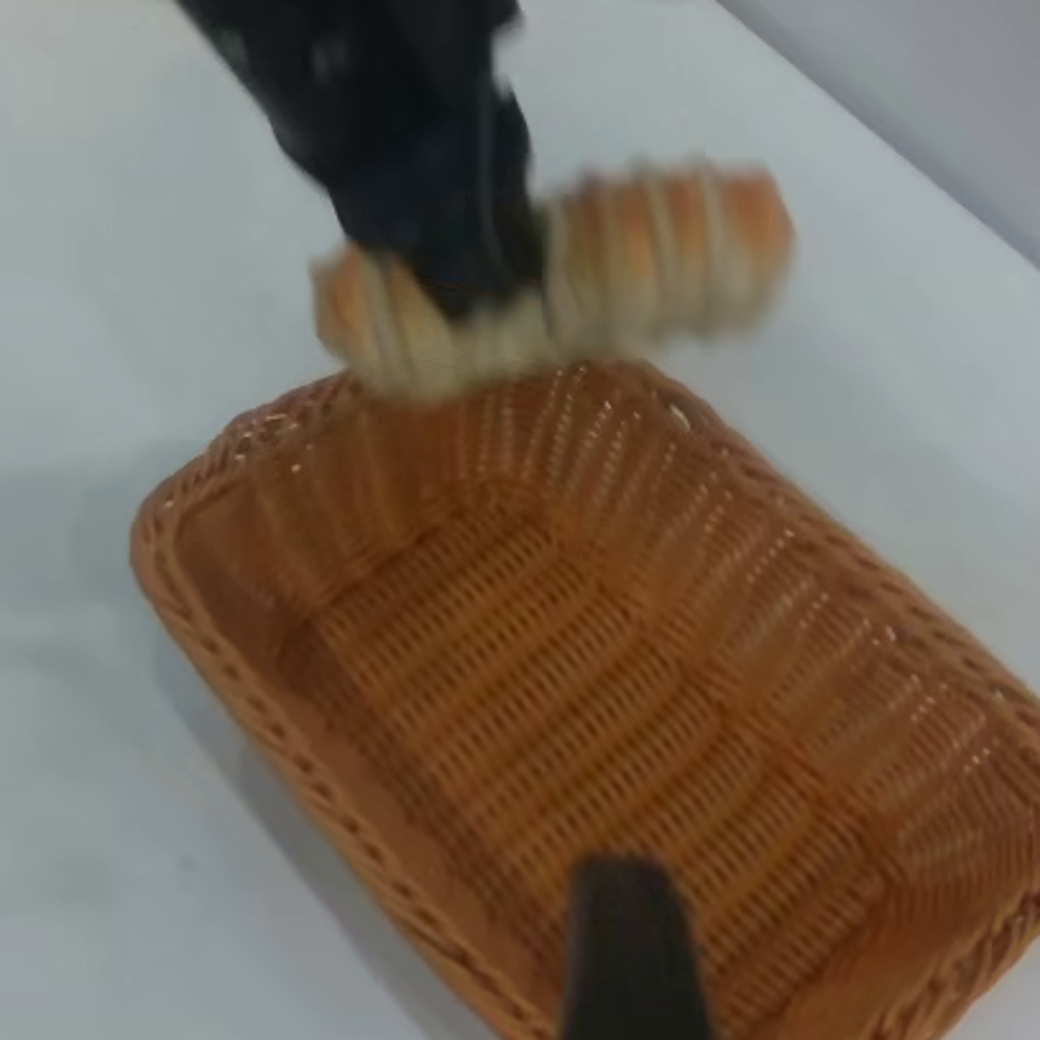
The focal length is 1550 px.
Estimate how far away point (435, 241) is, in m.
0.40
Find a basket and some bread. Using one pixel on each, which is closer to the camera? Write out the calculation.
Basket: pixel (660, 716), depth ~ 58.1 cm
Bread: pixel (660, 246), depth ~ 40.8 cm
Compare the depths: 40.8 < 58.1
Closer to the camera: bread
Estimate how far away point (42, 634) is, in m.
0.61
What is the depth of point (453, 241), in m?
0.40
